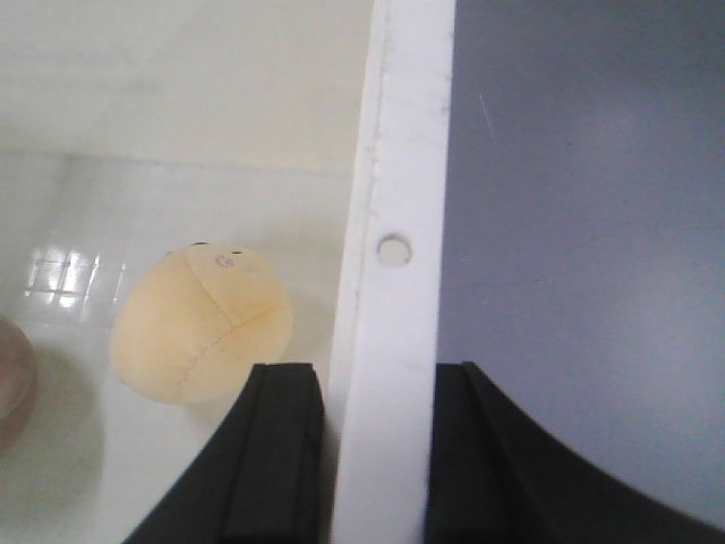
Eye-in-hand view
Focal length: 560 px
The estimated depth of pixel [235, 78] from the camera is 11 inches.
Looking through the camera, pixel [160, 110] is about 12 inches away.
From the lens, pixel [35, 197] is about 15 inches away.
Measured from the camera, pixel [16, 426] is 13 inches away.
Pixel [73, 113] is at a depth of 13 inches.
